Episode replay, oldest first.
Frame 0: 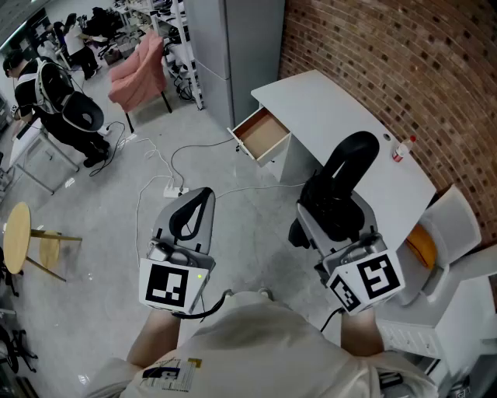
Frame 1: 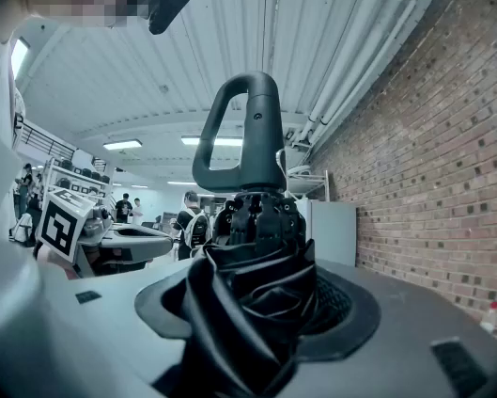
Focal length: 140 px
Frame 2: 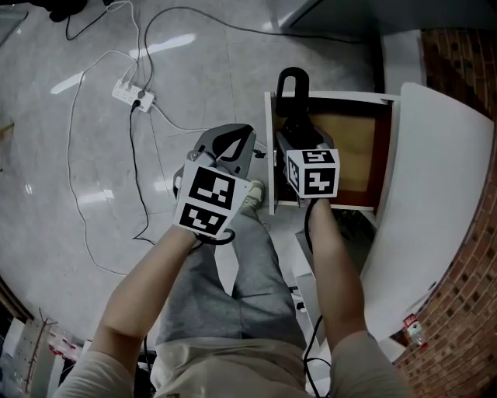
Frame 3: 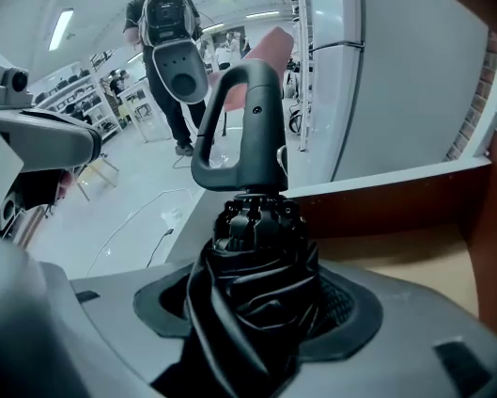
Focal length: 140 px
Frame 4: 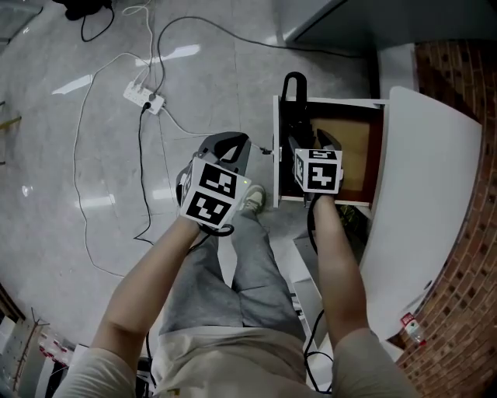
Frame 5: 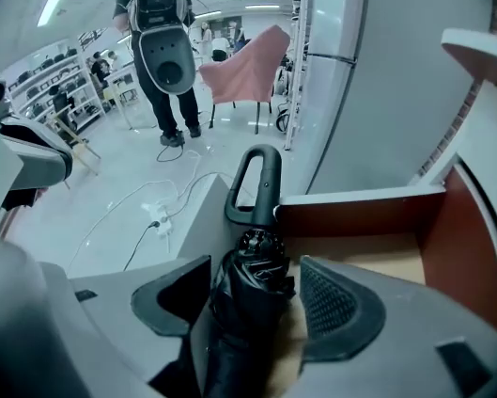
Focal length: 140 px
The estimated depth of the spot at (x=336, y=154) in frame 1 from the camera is 1.66 m.
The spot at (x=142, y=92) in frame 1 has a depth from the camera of 1.51 m.
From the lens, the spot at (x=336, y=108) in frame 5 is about 0.31 m away.
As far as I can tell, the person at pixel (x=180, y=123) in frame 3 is 1.11 m from the camera.
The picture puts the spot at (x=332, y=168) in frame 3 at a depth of 0.46 m.
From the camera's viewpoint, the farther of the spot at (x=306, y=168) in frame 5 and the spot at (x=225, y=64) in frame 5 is the spot at (x=225, y=64) in frame 5.
